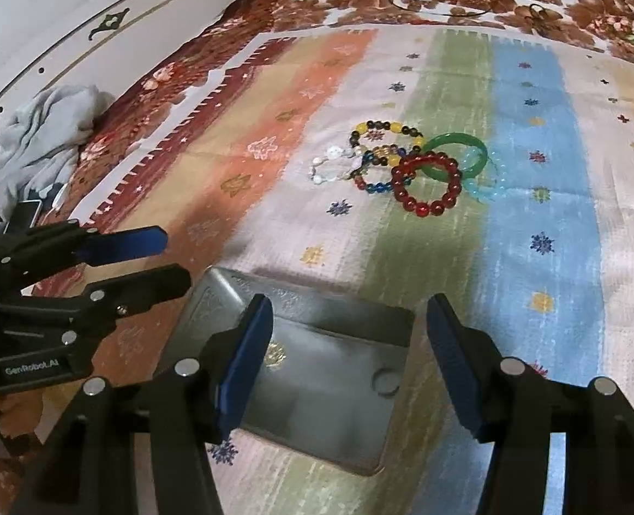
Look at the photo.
- Estimate the camera's range to the spot at <250, 365>.
- 0.095 m.
- Point to the open metal tin, then give the depth in metres.
- <329, 385>, 0.227 m
- what's the real distance the spot at <370, 274> to the spot at <460, 475>
- roughly 0.170 m
